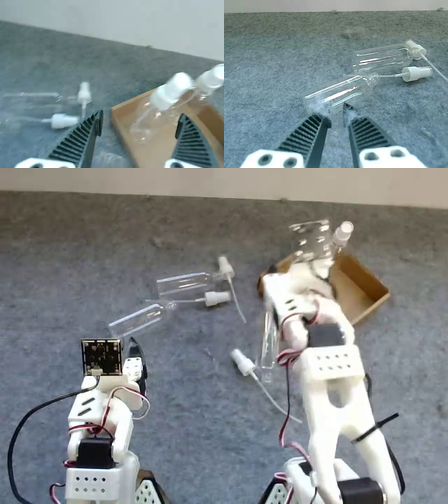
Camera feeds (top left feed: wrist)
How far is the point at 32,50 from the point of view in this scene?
364 mm

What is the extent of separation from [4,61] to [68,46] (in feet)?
0.460

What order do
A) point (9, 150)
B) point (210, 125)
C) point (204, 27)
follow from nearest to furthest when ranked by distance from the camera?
point (9, 150), point (210, 125), point (204, 27)

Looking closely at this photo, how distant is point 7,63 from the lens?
0.336 m

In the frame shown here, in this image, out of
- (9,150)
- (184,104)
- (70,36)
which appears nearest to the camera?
(9,150)

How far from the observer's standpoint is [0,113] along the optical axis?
0.270m

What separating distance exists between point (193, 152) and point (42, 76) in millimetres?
310

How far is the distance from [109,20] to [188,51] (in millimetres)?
203

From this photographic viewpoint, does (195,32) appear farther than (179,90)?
Yes

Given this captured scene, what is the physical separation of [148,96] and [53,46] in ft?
0.839

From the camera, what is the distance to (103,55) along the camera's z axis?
371 millimetres

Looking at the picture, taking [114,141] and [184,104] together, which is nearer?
[114,141]

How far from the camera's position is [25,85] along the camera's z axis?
307mm

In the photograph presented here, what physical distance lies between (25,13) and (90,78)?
249 mm

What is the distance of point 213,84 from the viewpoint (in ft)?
0.588

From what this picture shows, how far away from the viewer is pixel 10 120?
0.866 feet

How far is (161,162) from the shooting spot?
0.239 meters

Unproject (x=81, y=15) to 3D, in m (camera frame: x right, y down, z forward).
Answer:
(-0.080, -0.159, 0.367)

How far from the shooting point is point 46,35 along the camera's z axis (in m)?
0.400

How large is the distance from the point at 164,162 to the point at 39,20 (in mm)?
420

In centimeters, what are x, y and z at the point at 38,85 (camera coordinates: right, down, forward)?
(-15.2, 0.2, 30.9)

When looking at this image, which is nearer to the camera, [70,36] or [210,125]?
[210,125]

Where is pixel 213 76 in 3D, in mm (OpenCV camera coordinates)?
(105, -8, 171)
